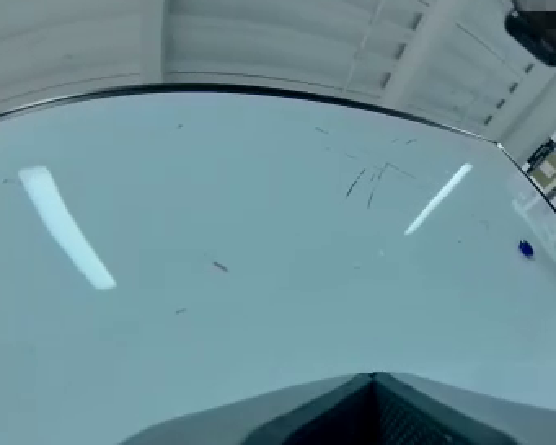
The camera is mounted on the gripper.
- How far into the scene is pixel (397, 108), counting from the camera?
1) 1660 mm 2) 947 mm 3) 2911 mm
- 1
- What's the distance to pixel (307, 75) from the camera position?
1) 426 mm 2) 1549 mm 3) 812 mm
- 2
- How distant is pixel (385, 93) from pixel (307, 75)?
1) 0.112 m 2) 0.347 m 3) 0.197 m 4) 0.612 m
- 4
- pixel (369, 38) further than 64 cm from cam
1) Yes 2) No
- 1
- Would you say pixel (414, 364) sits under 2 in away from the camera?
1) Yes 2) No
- 2
